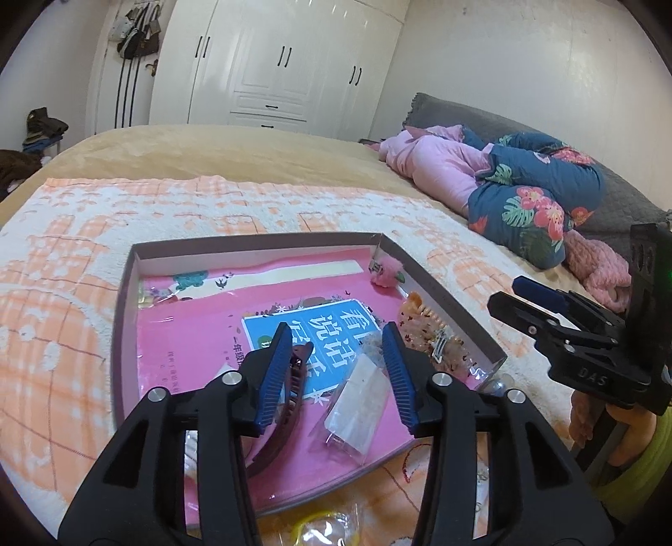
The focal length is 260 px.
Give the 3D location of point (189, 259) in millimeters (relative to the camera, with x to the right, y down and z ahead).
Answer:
(-142, -8, 224)

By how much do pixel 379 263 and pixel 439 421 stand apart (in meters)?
0.244

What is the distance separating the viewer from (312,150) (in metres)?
1.009

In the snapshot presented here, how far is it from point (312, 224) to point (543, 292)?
31.0cm

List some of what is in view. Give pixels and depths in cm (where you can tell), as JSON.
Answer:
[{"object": "shallow box", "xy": [125, 327], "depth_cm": 13.7}, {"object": "maroon hair clip", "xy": [290, 398], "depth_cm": 14.9}, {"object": "orange ribbed clip", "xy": [421, 312]}, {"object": "fluffy pink clip", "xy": [384, 275], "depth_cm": 28.9}, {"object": "clear plastic packet", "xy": [361, 407]}, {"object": "pink book", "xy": [188, 348], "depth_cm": 16.7}]

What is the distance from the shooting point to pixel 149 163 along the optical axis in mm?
473

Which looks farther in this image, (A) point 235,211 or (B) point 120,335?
(A) point 235,211

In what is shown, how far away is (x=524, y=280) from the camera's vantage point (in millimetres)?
189

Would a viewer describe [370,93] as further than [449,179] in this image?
Yes

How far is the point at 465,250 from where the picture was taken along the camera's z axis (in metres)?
0.481

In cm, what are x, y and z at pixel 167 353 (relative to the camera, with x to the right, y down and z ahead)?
(-12.5, 6.4, 15.6)

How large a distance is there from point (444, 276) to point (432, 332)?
0.553 ft

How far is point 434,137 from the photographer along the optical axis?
85.8cm

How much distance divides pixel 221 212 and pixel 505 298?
0.357 metres

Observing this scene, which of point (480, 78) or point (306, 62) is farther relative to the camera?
point (306, 62)

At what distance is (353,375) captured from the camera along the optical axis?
0.169 m

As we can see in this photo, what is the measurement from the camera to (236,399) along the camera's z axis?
70 mm

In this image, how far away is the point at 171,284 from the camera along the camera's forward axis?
210 millimetres
